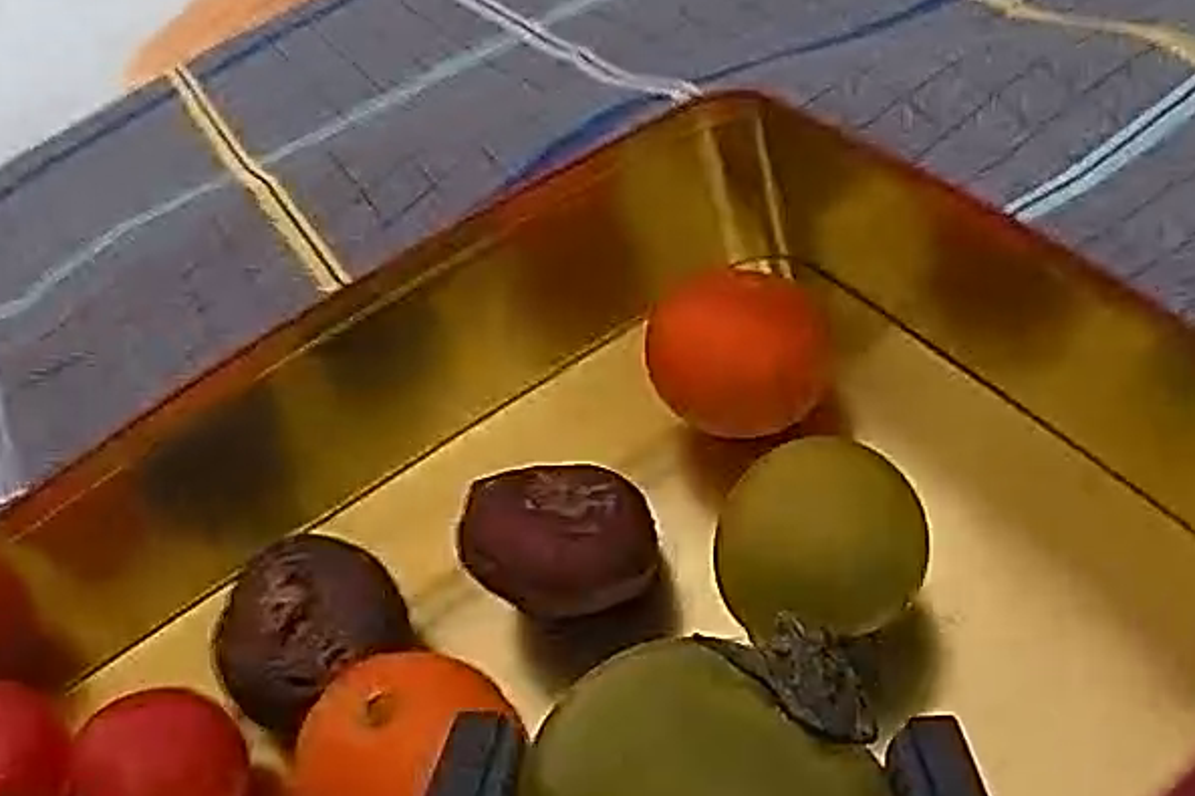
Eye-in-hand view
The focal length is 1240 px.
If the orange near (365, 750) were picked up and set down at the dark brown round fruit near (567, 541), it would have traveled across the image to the right.
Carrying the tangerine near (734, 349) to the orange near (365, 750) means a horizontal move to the left in the frame.
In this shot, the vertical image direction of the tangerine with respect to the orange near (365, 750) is up.
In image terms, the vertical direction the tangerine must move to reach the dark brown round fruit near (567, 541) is down.
